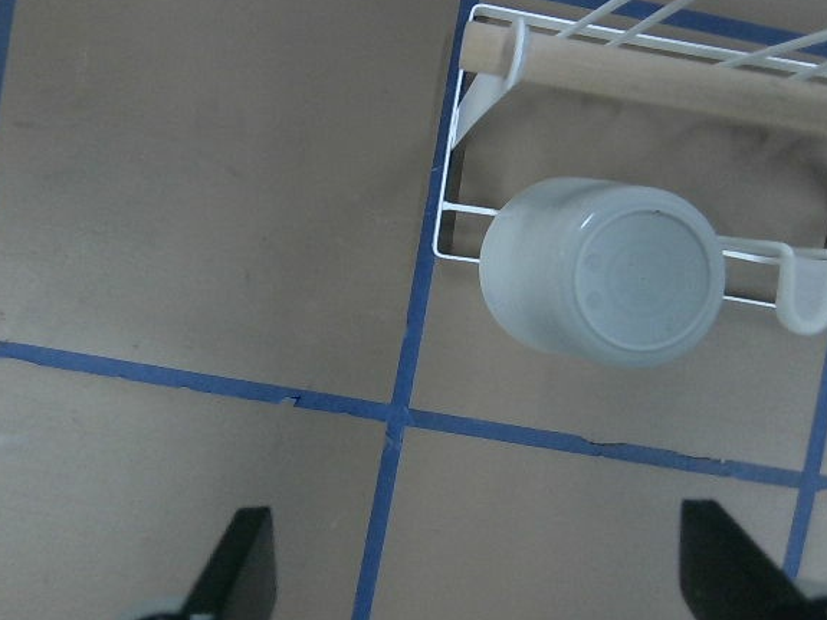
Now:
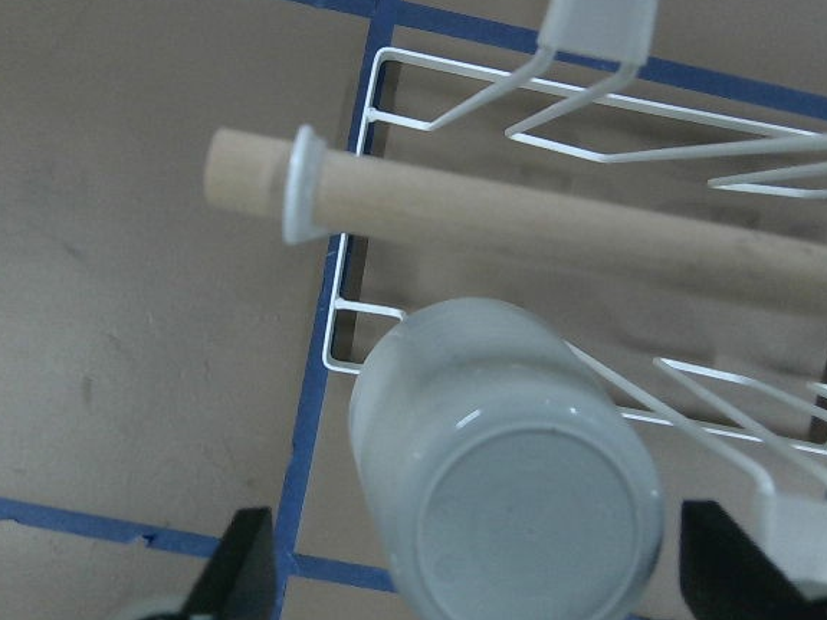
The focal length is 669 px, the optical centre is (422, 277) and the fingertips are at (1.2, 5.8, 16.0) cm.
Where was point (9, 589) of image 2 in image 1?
[183, 442]
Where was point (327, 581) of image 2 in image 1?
[434, 430]
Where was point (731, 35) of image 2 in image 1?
out of view
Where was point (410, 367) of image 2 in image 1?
[545, 203]
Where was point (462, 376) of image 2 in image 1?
[590, 191]
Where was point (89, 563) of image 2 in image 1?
[248, 420]
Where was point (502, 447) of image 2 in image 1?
[626, 224]
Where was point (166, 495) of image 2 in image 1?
[308, 364]
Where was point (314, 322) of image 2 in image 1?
[422, 224]
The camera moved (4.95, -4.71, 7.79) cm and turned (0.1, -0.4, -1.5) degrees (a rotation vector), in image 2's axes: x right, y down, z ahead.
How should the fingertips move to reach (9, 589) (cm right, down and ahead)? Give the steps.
Same point in image 1: (183, 442)
Lens distortion: small
Corrected for the turn = (183, 442) rotated by (-0.1, 0.4, 1.5) degrees = (184, 437)
Disparity in x = 184 - 9 = 175 px
Pixels from centre = 184 - 422 = -238 px
Depth = (focal length * move right - pixels from centre * move ahead) / disparity = (669 * 4.95 - (-238) * 7.79) / 175 = (3311.55 - (-1854.02)) / 175 = 5165.57 / 175 = 29.5 cm
Right of the camera ≈ -18.4 cm
Down from the camera ≈ 13.8 cm
Offset = (right, down, depth) - fingertips = (-18.4, 13.8, 29.5) - (1.2, 5.8, 16.0) = (-19.6, 8.0, 13.5) cm
Would closing now pinch that exact spot? no
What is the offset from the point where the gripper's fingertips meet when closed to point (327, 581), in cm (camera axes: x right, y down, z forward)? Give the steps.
Same point in image 1: (434, 430)
Lens distortion: small
Corrected for the turn = (434, 430) rotated by (-0.1, 0.4, 1.5) degrees = (435, 432)
Disparity in y = 432 - 581 = -149 px
Pixels from centre = 432 - 277 = 155 px
Depth = (focal length * move down - pixels from centre * move ahead) / disparity = (669 * (-4.71) - 155 * 7.79) / (-149) = (-3150.99 - 1207.45) / (-149) = -4358.44 / (-149) = 29.3 cm
Right of the camera = (x - centre x) * depth / focal length = (327 - 422) * 29.3 / 669 = -4.2 cm
Down from the camera = (y - centre y) * depth / focal length = (581 - 277) * 29.3 / 669 = 13.3 cm
Offset = (right, down, depth) - fingertips = (-4.2, 13.3, 29.3) - (1.2, 5.8, 16.0) = (-5.4, 7.5, 13.3) cm
Would closing now pinch that exact spot? no
